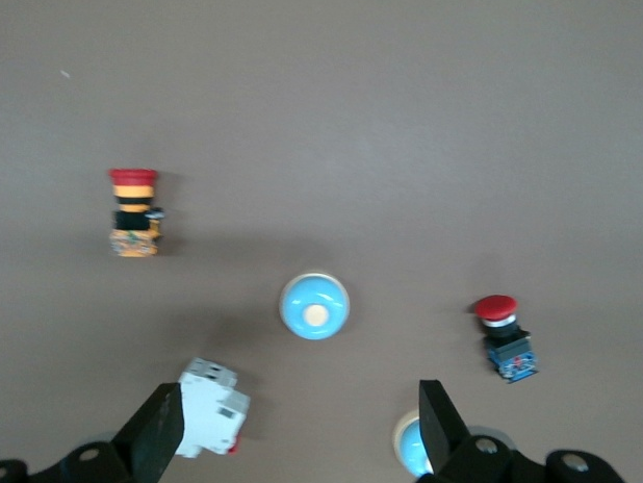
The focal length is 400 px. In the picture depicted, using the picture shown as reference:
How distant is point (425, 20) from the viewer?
367mm

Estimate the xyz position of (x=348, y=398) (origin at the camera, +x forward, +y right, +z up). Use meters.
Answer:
(0.406, 0.027, -0.158)

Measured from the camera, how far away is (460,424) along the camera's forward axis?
4.59 inches

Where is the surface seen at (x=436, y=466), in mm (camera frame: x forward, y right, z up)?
(121, 35, -69)

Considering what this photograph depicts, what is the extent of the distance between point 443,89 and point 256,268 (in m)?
0.24

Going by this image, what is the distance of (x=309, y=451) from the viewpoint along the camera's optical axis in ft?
1.35

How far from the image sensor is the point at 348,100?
37.2 centimetres

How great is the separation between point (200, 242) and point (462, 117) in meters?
0.28

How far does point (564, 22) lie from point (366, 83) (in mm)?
196

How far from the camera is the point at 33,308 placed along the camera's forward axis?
1.255ft

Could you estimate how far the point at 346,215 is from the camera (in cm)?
38.5

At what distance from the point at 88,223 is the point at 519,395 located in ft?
1.51

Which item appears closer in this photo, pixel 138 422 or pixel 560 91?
pixel 138 422

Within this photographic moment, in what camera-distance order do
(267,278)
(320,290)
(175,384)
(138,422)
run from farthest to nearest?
(267,278), (320,290), (175,384), (138,422)

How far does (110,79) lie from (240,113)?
12.0 cm

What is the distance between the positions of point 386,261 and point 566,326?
0.20 m

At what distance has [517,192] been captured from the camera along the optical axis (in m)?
0.39

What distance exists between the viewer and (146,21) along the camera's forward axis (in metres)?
0.36

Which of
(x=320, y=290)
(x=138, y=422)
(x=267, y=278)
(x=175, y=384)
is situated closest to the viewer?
(x=138, y=422)

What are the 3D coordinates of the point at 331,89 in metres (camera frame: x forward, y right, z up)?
(0.371, 0.009, 0.141)

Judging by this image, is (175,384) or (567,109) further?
(567,109)

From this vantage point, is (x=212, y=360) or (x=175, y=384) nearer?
(x=175, y=384)

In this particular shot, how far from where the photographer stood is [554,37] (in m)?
0.37
